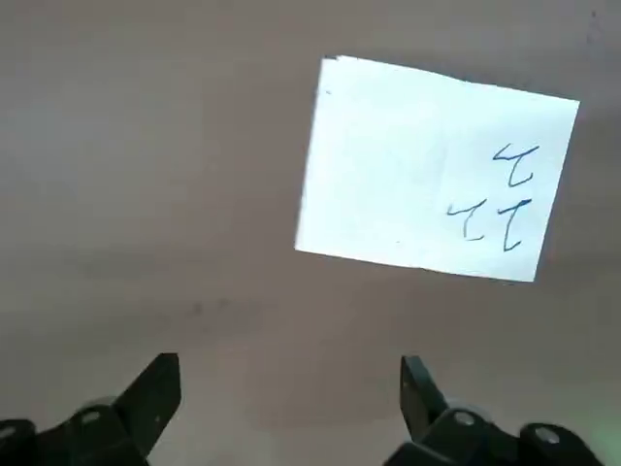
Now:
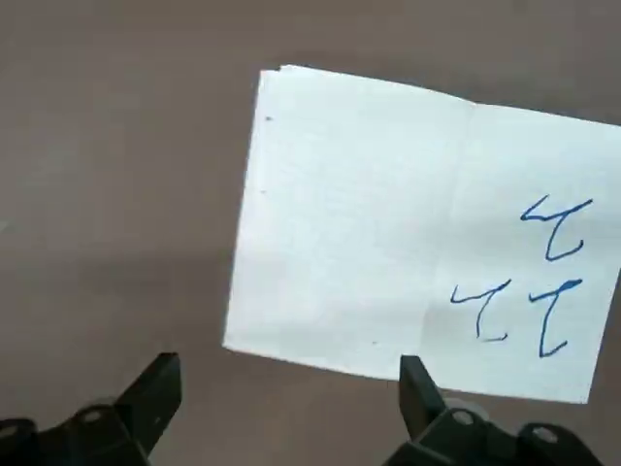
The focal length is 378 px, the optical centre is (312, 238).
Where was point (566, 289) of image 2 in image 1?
[521, 206]
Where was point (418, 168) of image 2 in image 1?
[426, 125]
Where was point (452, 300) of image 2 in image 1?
[448, 213]
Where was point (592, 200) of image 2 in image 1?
[539, 146]
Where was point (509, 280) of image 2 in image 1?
[485, 199]
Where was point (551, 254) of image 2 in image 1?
[512, 182]
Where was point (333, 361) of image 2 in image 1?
[369, 256]
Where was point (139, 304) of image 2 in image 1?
[237, 221]
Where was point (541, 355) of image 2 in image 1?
[505, 250]
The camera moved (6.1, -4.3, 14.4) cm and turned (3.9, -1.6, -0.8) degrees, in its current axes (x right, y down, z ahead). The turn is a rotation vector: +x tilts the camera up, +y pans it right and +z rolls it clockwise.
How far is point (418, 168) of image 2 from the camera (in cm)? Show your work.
In image 1: (426, 125)
Lens distortion: small
With the camera's turn undone = (426, 125) rotated by (-3.9, 1.6, 0.8) degrees = (437, 153)
Shift in x = 437 - 418 = 19 px
Pixels from centre = 437 - 312 = 125 px
Depth = (focal length × move right - pixels from centre × move ahead) / shift = (378 × 6.1 - 125 × 14.4) / 19 = (2305.8 - 1800) / 19 = 505.8 / 19 = 26.6 cm
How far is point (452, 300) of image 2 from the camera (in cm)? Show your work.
In image 1: (448, 213)
Lens distortion: small
With the camera's turn undone = (448, 213) rotated by (-3.9, 1.6, 0.8) degrees = (460, 241)
Shift in y = 241 - 300 = -59 px
Pixels from centre = 241 - 238 = 3 px
Depth = (focal length × move down - pixels from centre × move ahead) / shift = (378 × (-4.3) - 3 × 14.4) / (-59) = (-1625.4 - 43.2) / (-59) = -1668.6 / (-59) = 28.3 cm
